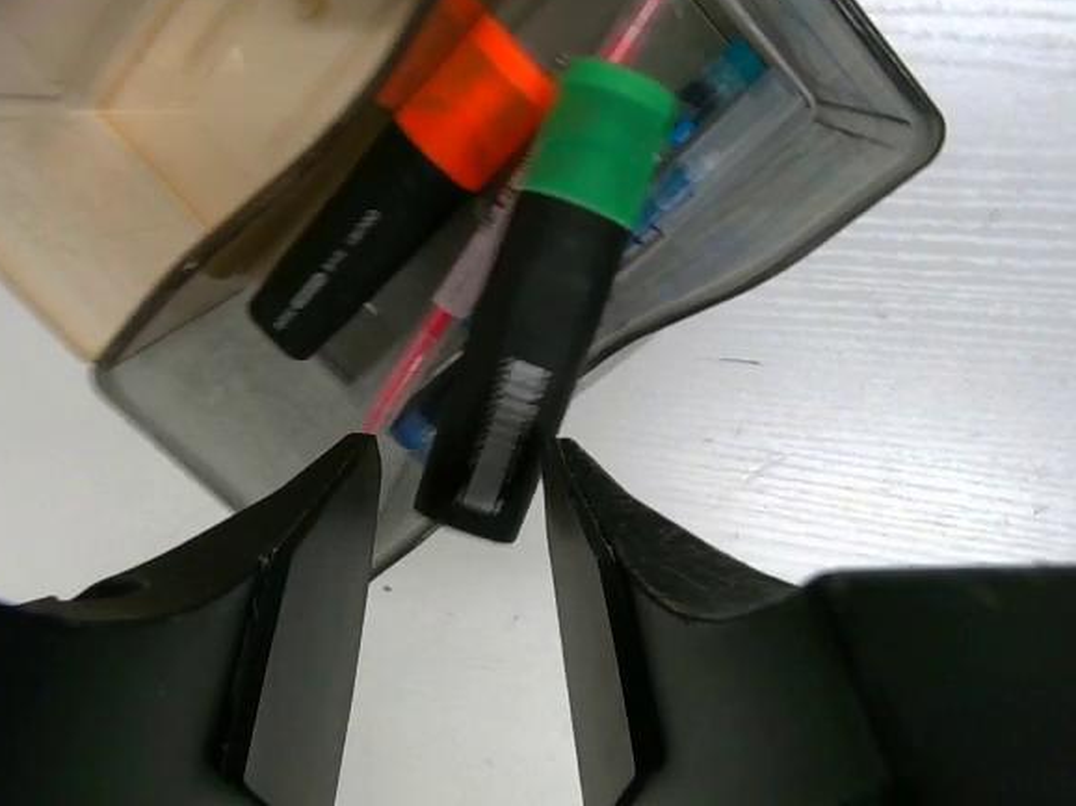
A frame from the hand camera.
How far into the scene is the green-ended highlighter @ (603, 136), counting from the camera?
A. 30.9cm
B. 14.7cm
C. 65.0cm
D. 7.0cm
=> B
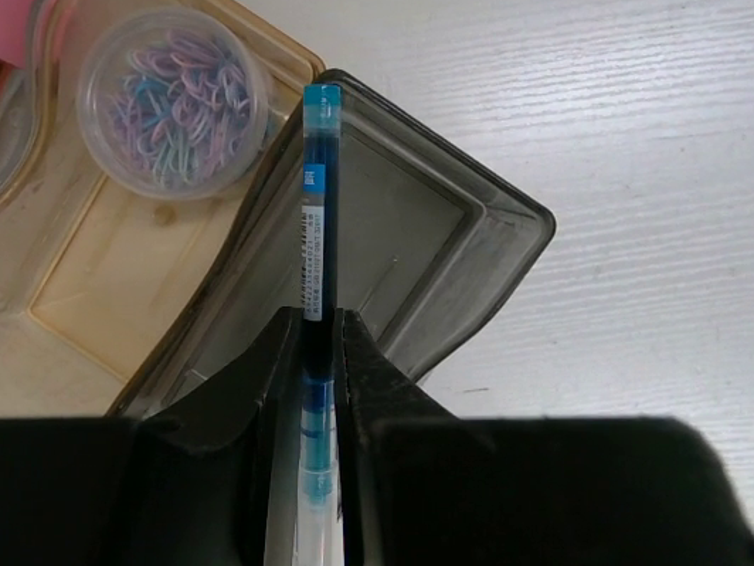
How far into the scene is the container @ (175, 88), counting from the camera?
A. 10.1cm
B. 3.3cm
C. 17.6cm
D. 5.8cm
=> C
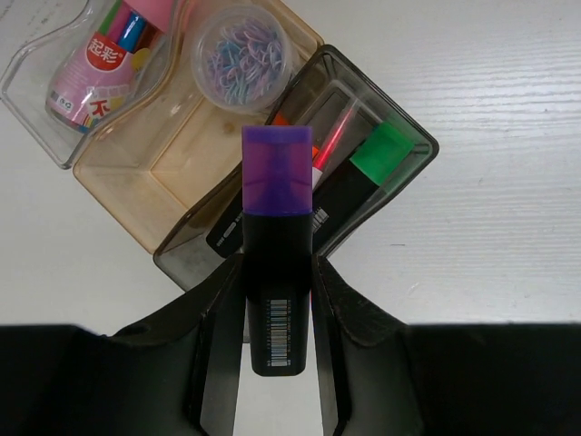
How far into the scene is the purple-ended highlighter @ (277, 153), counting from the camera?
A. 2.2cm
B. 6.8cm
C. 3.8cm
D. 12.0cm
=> D
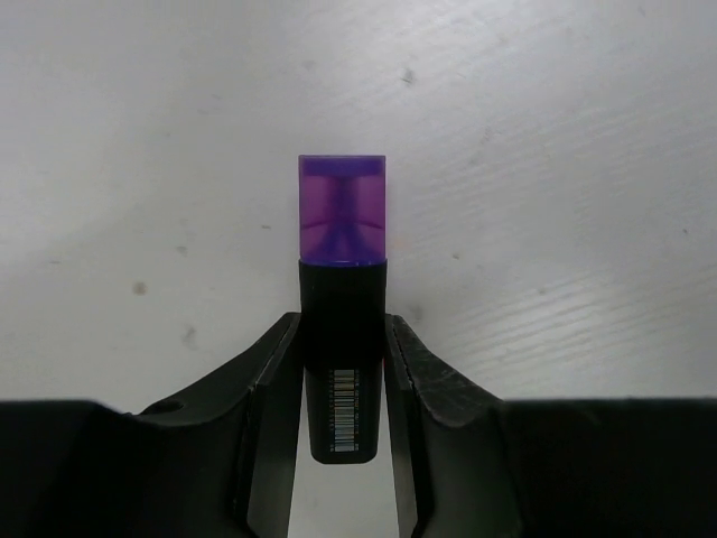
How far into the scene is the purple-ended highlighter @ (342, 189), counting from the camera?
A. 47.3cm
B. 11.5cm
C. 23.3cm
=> B
